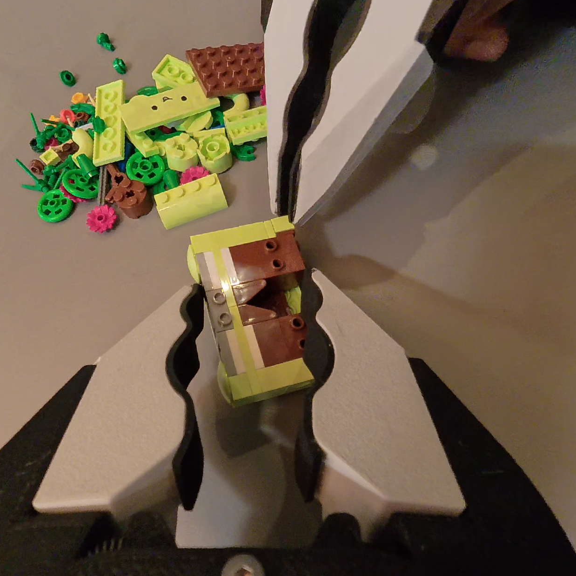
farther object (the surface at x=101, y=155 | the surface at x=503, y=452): the surface at x=101, y=155
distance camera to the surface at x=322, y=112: 13 cm
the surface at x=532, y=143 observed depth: 19 cm
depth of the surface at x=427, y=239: 18 cm
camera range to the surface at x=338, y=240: 18 cm
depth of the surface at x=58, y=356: 16 cm
